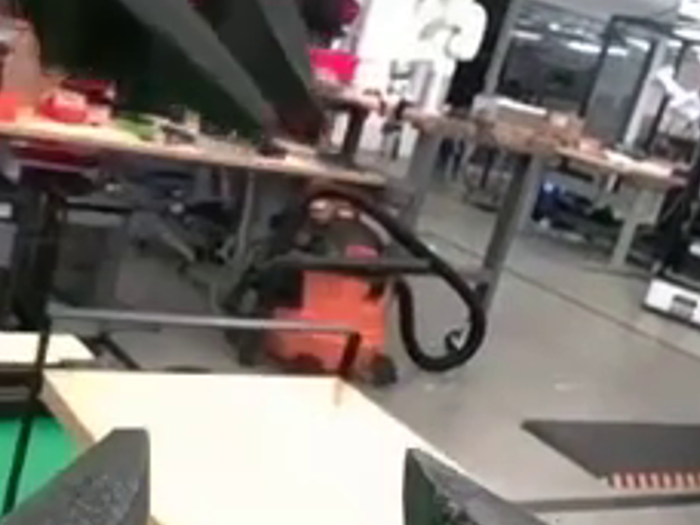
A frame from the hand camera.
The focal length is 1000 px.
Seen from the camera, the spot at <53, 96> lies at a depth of 120.8in.
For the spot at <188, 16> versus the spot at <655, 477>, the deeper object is the spot at <655, 477>.
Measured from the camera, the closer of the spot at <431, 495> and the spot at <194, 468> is the spot at <431, 495>.
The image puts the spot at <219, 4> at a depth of 10.9in.
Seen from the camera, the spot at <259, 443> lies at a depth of 18.0in.
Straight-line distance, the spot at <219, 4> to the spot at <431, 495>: 8.2in.
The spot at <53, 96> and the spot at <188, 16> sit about 117.3in from each other.
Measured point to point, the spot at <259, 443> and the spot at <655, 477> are 118.7in apart.
